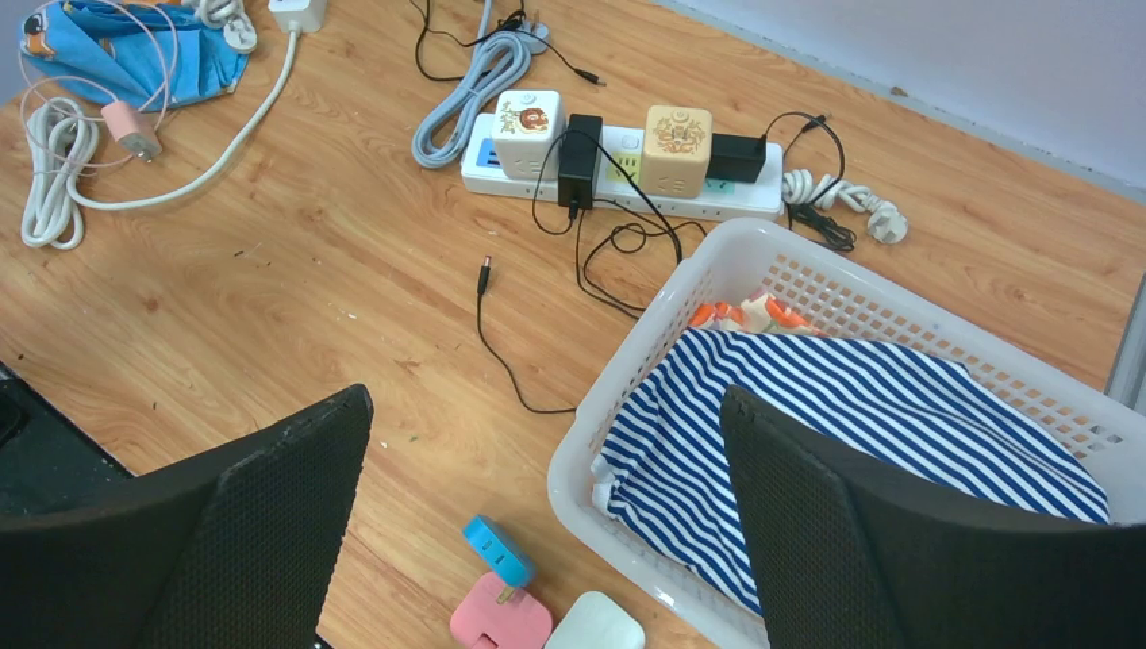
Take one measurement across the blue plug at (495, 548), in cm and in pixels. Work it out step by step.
Actual size ≈ 5.5 cm
Endpoints: (472, 522), (527, 583)
Apparent size = √((527 - 472)² + (583 - 522)²) = 82 px
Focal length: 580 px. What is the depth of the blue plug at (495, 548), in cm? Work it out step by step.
Distance = focal length × actual size / apparent size = 580 × 5.5 / 82 = 38.9 cm
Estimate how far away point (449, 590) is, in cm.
44.1
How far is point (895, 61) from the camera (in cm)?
60.2
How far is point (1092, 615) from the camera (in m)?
0.048
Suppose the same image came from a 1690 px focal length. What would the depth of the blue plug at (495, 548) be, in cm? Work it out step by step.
Distance = focal length × actual size / apparent size = 1690 × 5.5 / 82 = 113.4 cm
